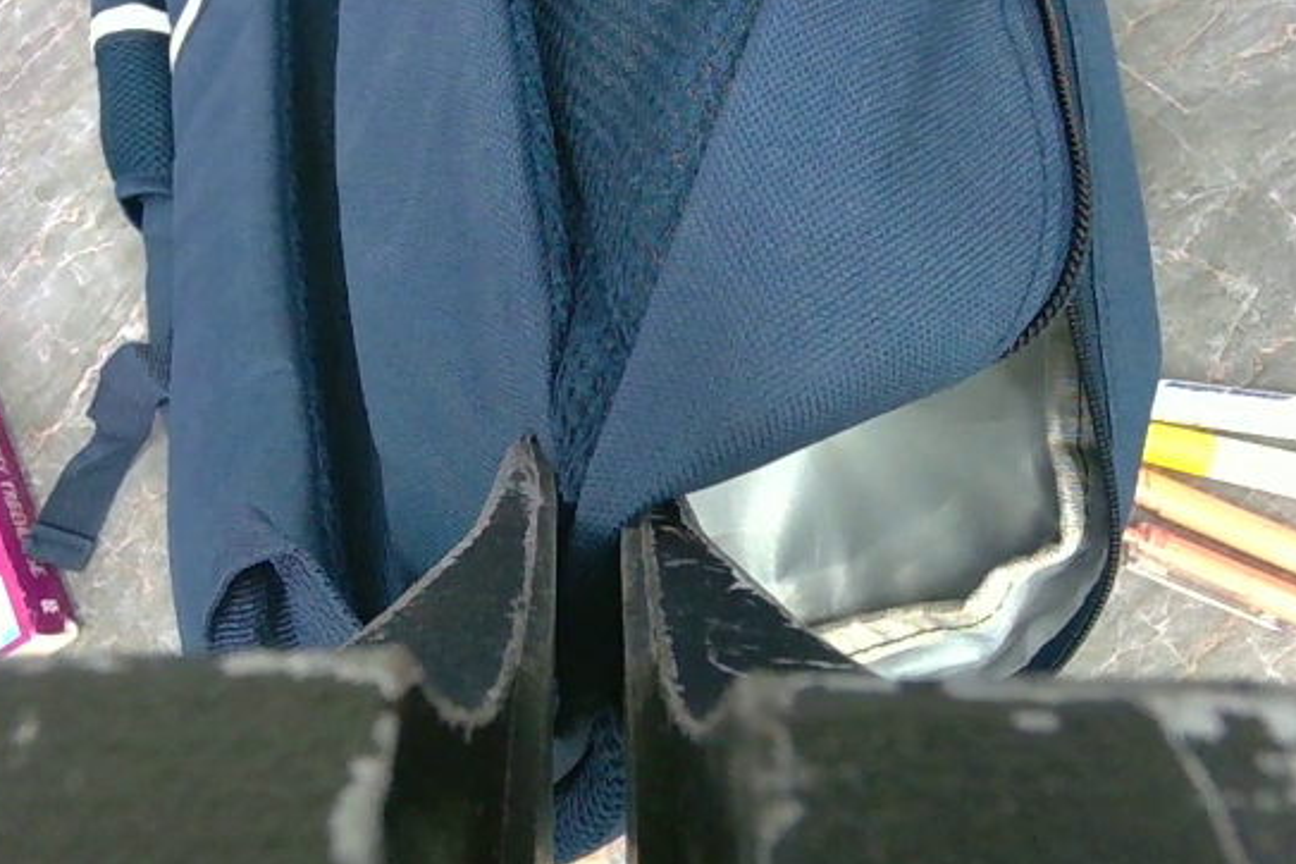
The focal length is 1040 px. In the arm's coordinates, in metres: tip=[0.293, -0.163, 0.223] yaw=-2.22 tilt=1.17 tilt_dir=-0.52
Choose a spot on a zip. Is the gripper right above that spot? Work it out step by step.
Zip: at (1082, 349)
Going straight down, the gripper lands at: (791, 554)
Offset right in the picture ≈ 0.083 m
Offset up in the picture ≈ 0.041 m
Picture right, in the arm's axes = (cos(yaw), sin(yaw)) = (cos(-2.22), sin(-2.22)) = (-0.605, -0.797)
Picture up, in the arm's axes = (-sin(yaw), cos(yaw)) = (0.797, -0.605)
Move = offset right × picture right + offset up × picture up = 0.083 × (-0.605, -0.797) + 0.041 × (0.797, -0.605) = (-0.018, -0.091) m
Target = tip + move = (0.293, -0.163) + (-0.018, -0.091) = (0.275, -0.254) m
Distance to move = √((-0.018)² + (-0.091)²) = 0.093 m
Lined up (within 0.02 m)? 0.093 ≥ 0.02, so no
